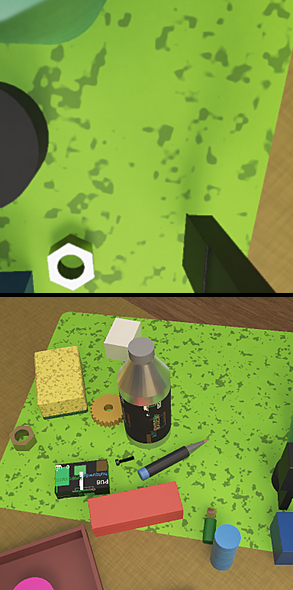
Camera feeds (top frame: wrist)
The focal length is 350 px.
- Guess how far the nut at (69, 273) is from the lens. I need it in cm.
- 16 cm.
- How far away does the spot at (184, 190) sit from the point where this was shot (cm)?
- 16 cm.
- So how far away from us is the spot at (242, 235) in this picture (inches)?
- 7 in.
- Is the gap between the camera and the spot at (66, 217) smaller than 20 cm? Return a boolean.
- True
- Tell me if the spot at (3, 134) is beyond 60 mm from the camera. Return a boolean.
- True
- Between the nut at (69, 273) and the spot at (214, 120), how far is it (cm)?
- 9 cm.
